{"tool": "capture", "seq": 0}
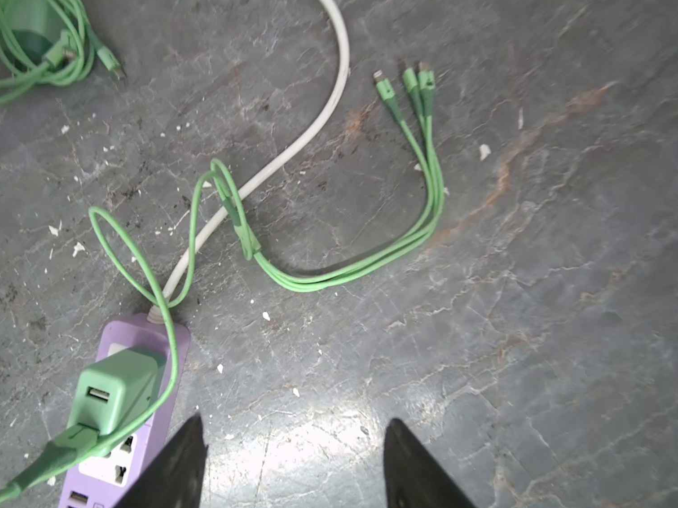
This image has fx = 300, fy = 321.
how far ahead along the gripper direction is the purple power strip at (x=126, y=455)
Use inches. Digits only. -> 2.5
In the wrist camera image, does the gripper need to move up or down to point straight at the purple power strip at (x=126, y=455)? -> down
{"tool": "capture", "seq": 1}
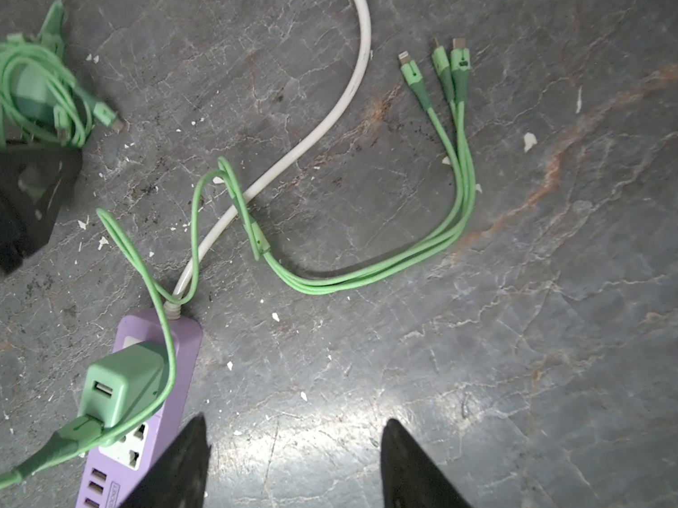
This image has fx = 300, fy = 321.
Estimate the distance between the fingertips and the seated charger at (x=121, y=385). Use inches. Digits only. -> 4.5
